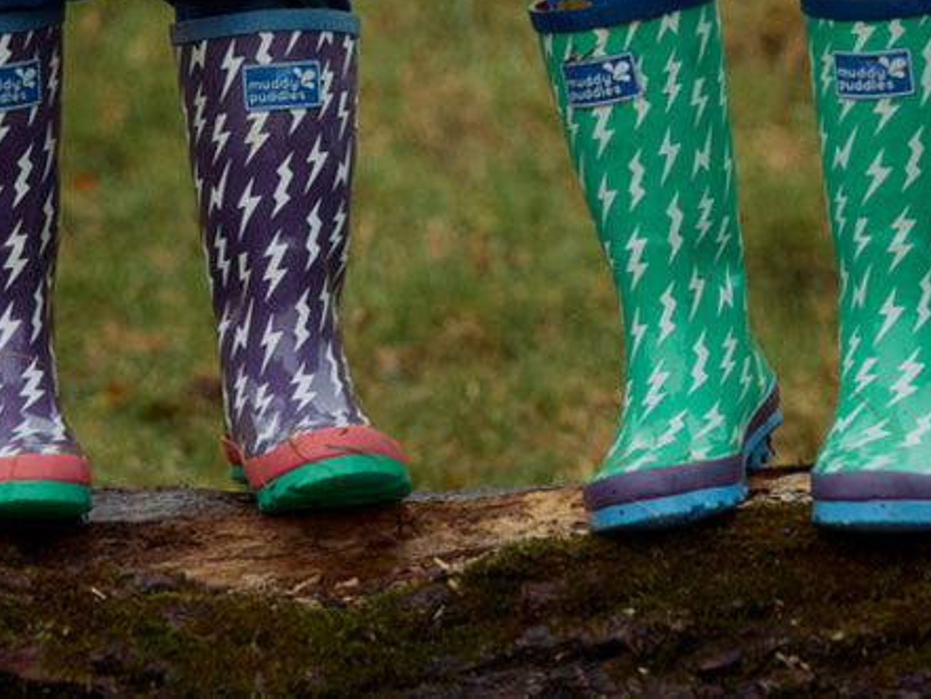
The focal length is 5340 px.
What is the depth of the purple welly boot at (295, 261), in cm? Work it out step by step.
Edge pixels: (264, 13), (321, 510)
Physical span ≈ 26.5 cm
Apparent span = √((321 − 264)² + (510 − 13)²) = 500 px
Depth = focal length × physical span / apparent span = 5340 × 26.5 / 500 = 283.0 cm
